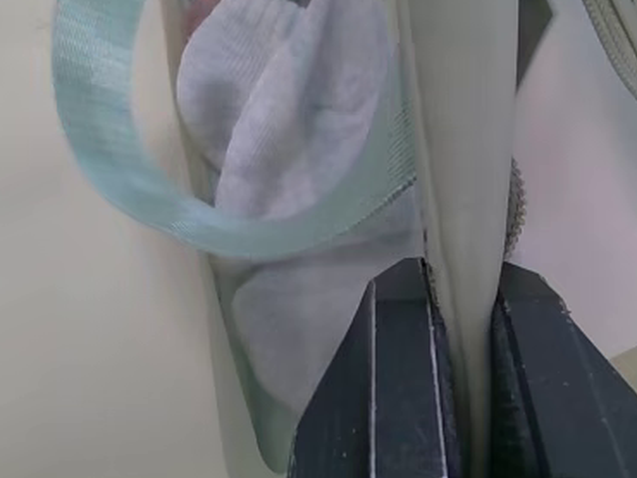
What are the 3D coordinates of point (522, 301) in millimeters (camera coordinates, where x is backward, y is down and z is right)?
(-71, 7, 22)

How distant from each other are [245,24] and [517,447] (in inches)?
7.03

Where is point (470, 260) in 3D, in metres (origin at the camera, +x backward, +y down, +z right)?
(-0.073, 0.002, 0.017)

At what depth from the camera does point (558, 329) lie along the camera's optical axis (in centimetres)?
6.7

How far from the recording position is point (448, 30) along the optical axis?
77mm

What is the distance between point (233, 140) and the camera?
0.687ft

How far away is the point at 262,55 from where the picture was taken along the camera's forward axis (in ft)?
0.690

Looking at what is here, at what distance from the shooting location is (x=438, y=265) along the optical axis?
0.243 feet

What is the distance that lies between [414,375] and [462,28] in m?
0.040

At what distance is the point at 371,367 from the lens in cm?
6.5

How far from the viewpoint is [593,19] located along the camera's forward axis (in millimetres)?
110

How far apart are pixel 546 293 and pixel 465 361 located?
12 mm

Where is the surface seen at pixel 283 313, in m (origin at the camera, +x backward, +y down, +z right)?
(-0.203, 0.022, -0.010)

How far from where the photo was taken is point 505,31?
0.260 ft

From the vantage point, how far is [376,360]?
66 mm
